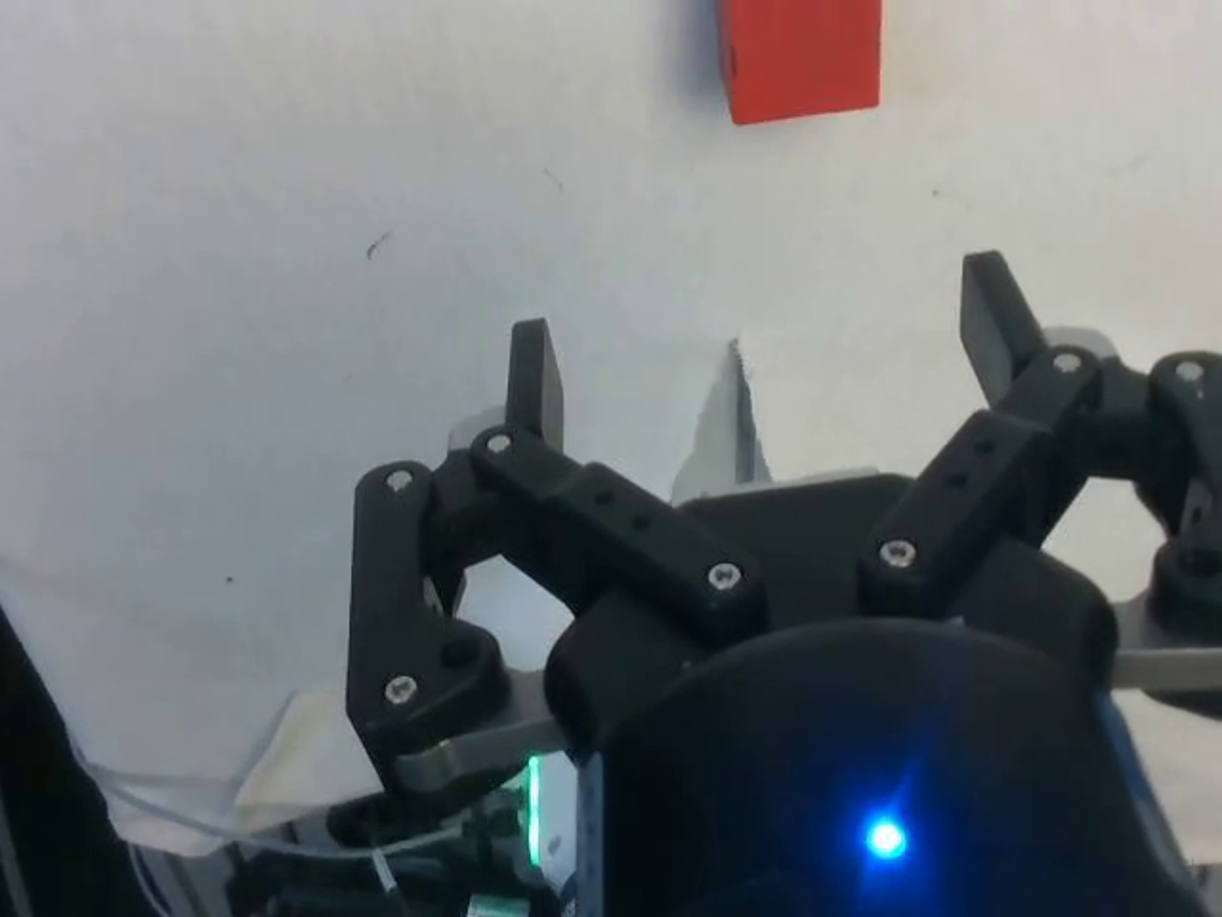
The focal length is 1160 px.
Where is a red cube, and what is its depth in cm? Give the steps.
Pixel: (795, 56)
Edge pixels: (722, 62), (879, 62)
Span in pixels = 879 - 722 = 157 px
True span ≈ 5.0 cm
Distance from the camera = focal length * true span / span in pixels = 1160 * 5.0 / 157 = 36.9 cm
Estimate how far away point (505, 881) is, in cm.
74.4
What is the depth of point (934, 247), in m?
0.48
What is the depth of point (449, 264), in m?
0.48
